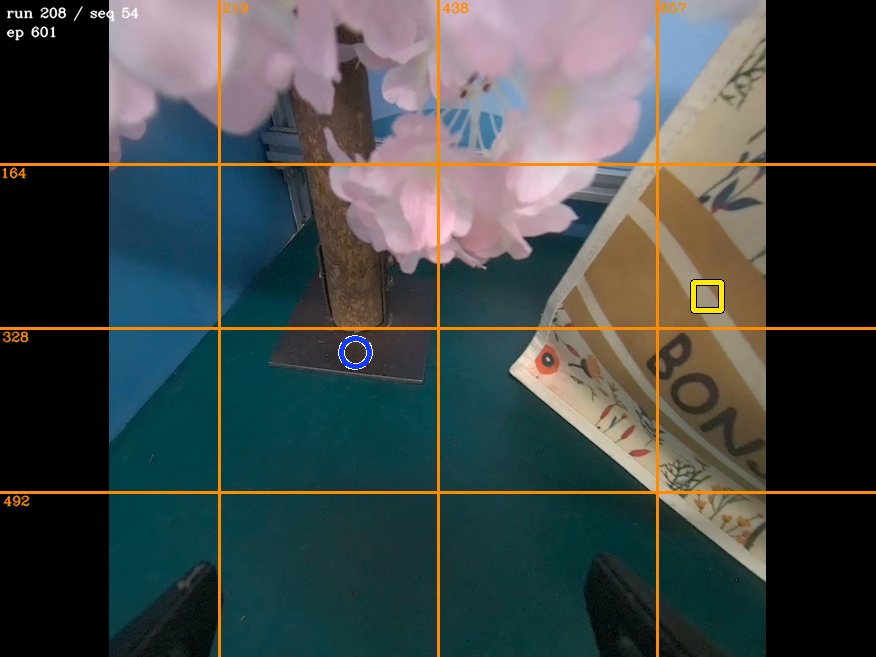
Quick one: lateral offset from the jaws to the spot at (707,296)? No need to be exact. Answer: Right 6 inches.
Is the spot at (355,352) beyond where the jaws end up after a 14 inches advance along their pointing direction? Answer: No.
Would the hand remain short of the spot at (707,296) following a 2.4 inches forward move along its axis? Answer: Yes.
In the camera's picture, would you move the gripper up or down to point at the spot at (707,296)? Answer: Up.
